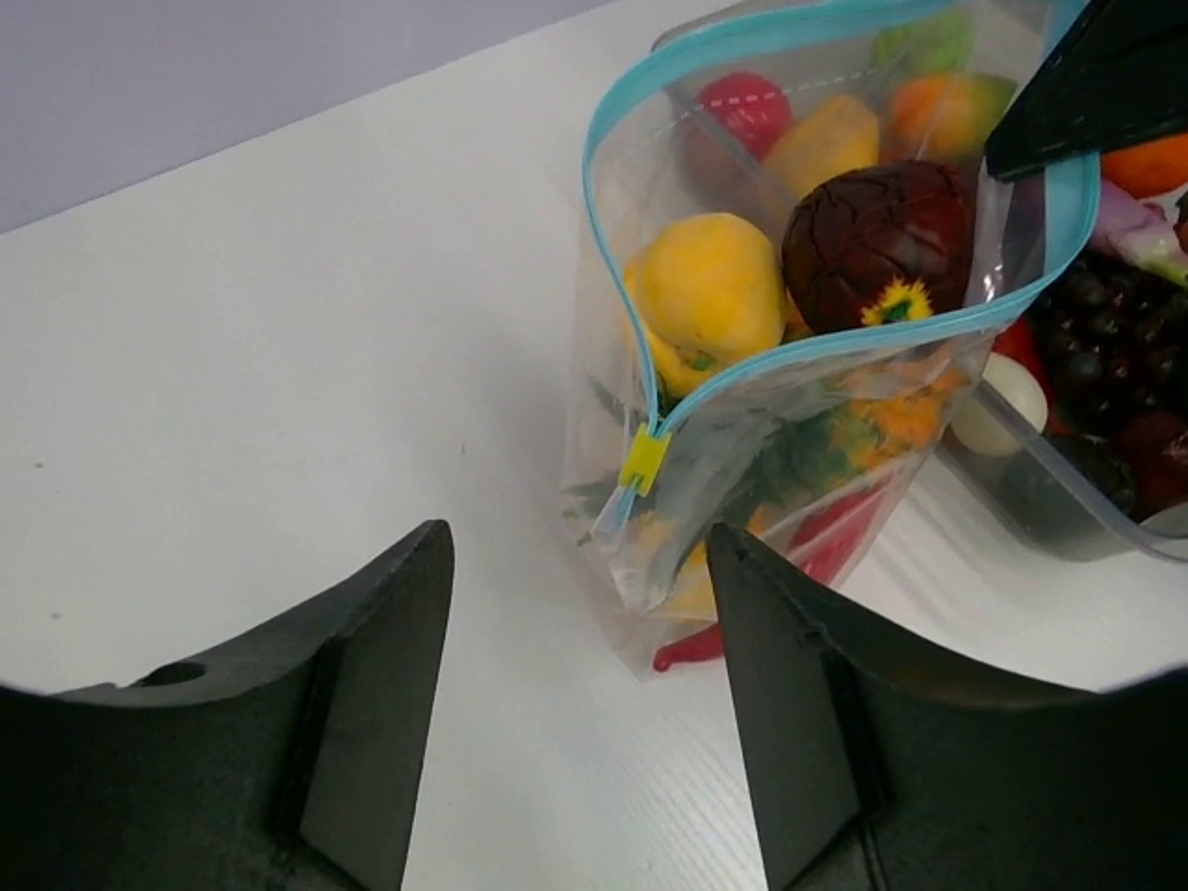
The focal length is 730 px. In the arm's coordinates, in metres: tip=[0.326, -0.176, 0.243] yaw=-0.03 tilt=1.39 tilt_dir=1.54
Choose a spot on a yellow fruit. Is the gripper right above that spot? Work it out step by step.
Yellow fruit: pixel (702, 286)
Going straight down, the gripper lands at: (570, 729)
Error right in the image ≈ 0.037 m
Error up in the image ≈ 0.106 m
Image right, in the arm's axes = (cos(yaw), sin(yaw)) = (cos(-0.03), sin(-0.03)) = (1.000, -0.030)
Image up, in the arm's axes = (-sin(yaw), cos(yaw)) = (0.030, 1.000)
Move = error right × image right + error up × image up = 0.037 × (1.000, -0.030) + 0.106 × (0.030, 1.000) = (0.040, 0.105) m
Target = tip + move = (0.326, -0.176) + (0.040, 0.105) = (0.366, -0.071) m
Distance to move = √(0.040² + 0.105²) = 0.112 m
Lined up (within 0.02 m)? 0.112 ≥ 0.02, so no
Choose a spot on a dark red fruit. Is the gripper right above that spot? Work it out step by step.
Dark red fruit: pixel (877, 251)
Going straight down, the gripper lands at: (570, 729)
Error right in the image ≈ 0.088 m
Error up in the image ≈ 0.108 m
Image right, in the arm's axes = (cos(yaw), sin(yaw)) = (cos(-0.03), sin(-0.03)) = (1.000, -0.030)
Image up, in the arm's axes = (-sin(yaw), cos(yaw)) = (0.030, 1.000)
Move = error right × image right + error up × image up = 0.088 × (1.000, -0.030) + 0.108 × (0.030, 1.000) = (0.091, 0.105) m
Target = tip + move = (0.326, -0.176) + (0.091, 0.105) = (0.417, -0.071) m
Distance to move = √(0.091² + 0.105²) = 0.139 m
Lined up (within 0.02 m)? 0.139 ≥ 0.02, so no
